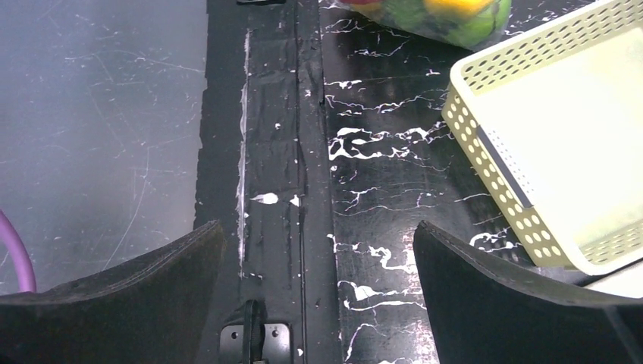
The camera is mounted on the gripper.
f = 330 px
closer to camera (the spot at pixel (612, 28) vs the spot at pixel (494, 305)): spot at pixel (494, 305)
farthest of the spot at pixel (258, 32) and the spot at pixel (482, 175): spot at pixel (258, 32)
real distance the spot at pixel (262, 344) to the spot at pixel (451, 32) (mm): 384
